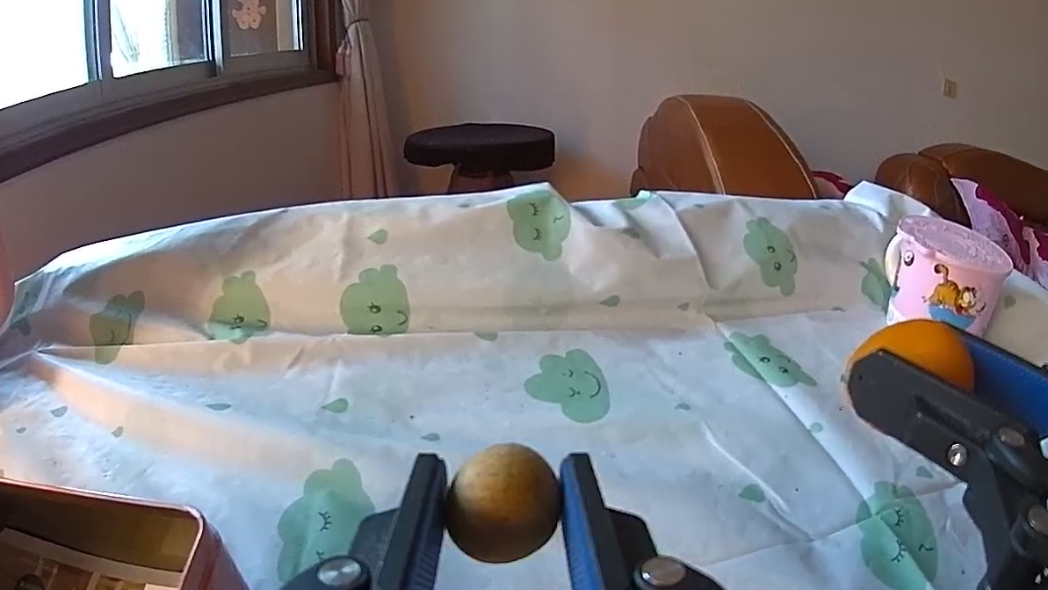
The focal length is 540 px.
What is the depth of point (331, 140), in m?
2.096
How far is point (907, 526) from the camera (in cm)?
17.5
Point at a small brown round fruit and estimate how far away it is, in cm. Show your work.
Pixel: (504, 496)
Edge pixels: (503, 444), (503, 562)
Span in pixels = 562 - 444 = 118 px
Physical span: about 2.5 cm
Depth = focal length * physical span / span in pixels = 540 * 2.5 / 118 = 11.4 cm
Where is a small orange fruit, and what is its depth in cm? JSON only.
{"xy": [934, 345], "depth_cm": 10.5}
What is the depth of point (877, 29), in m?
1.747
